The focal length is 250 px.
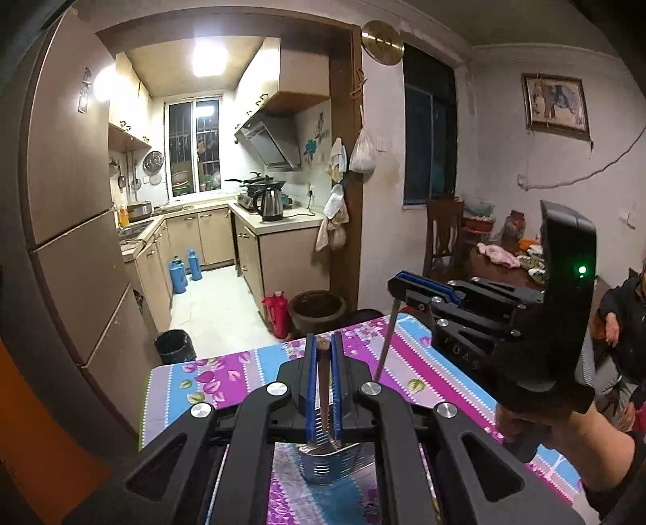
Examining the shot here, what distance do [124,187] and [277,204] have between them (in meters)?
2.133

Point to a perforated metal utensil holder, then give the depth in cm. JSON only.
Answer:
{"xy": [331, 469], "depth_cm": 27.4}

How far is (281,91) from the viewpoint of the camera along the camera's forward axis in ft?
4.035

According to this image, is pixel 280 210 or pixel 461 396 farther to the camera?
pixel 280 210

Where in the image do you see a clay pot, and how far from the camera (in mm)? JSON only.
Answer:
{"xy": [317, 309], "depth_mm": 1810}

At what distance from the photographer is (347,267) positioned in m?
1.725

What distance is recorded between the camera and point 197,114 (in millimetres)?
2503

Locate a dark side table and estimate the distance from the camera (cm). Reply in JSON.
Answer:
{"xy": [497, 271], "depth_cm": 103.1}

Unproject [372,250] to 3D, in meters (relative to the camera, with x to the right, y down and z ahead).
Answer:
(0.334, -0.162, 1.625)

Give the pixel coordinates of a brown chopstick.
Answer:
(324, 388)

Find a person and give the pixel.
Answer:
[622, 315]

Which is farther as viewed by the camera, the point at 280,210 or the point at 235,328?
the point at 235,328

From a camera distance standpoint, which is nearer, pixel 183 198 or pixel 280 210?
pixel 280 210

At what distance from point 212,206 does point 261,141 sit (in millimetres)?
970

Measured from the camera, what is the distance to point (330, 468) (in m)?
0.271

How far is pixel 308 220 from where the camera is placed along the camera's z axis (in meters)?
1.673

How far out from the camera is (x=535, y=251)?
1.136 meters

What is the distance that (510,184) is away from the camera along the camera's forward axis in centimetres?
159.6

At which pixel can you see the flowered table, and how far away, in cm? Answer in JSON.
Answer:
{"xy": [226, 376], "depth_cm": 52.2}

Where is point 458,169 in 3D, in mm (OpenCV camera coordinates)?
(1291, -996, 1950)

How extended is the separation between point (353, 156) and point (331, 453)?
4.502ft

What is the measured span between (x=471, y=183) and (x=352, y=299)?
157.7cm

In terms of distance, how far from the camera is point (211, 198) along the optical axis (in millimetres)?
2883
